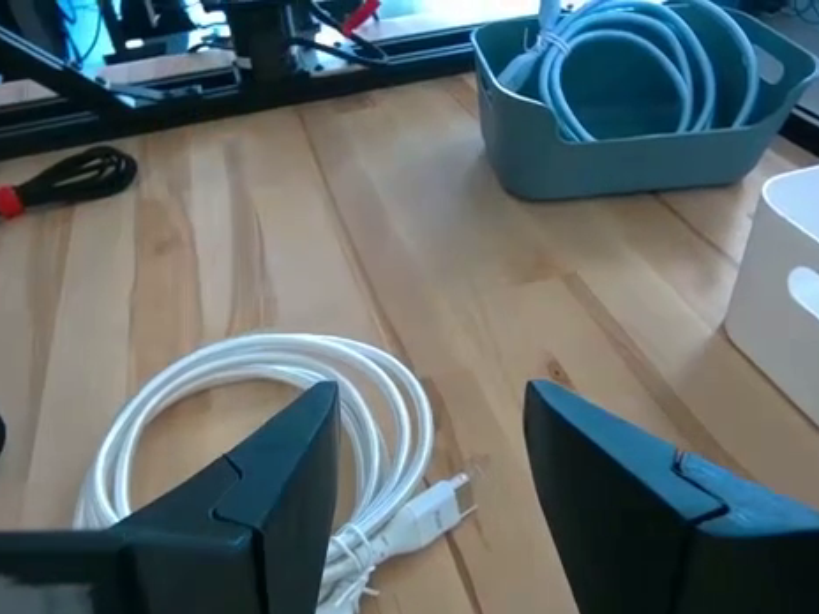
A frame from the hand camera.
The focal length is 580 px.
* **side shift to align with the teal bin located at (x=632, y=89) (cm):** right 19
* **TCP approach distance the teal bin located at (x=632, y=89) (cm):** 40
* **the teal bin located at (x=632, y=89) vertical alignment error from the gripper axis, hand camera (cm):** up 6
